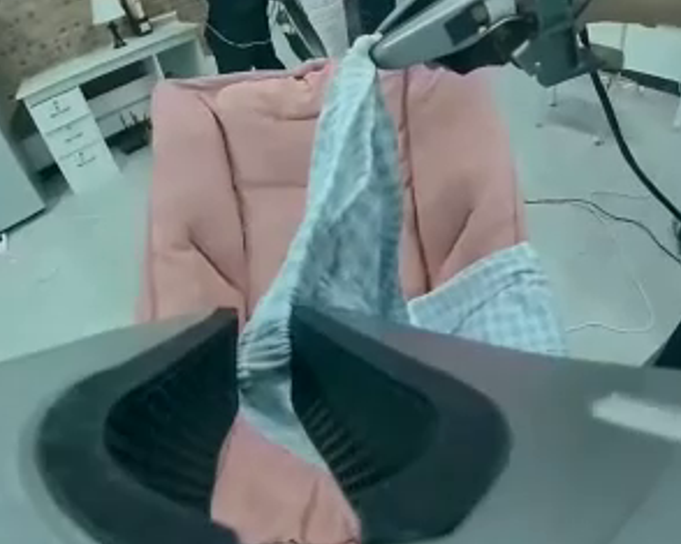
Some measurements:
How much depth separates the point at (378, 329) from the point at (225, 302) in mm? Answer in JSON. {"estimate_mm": 517}
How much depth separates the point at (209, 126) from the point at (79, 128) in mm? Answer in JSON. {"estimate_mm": 936}
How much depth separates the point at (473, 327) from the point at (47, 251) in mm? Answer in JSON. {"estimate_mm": 929}
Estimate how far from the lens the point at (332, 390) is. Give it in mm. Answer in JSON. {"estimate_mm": 107}
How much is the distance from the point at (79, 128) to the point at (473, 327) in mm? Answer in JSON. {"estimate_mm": 2084}
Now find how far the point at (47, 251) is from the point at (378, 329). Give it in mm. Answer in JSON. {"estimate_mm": 1992}
